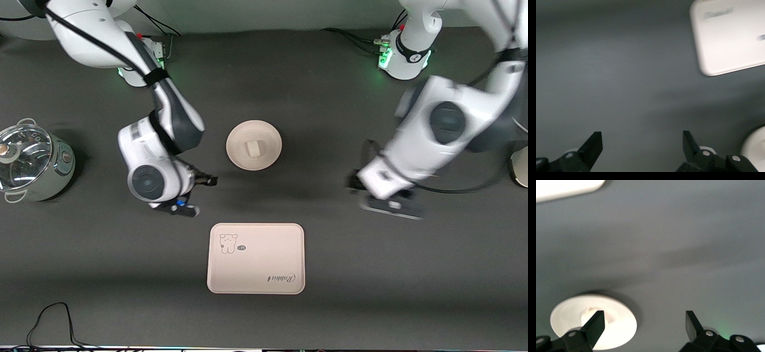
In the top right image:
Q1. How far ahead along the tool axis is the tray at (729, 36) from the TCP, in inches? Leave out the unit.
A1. 10.3

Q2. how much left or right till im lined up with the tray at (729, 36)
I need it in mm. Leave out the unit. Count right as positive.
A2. +241

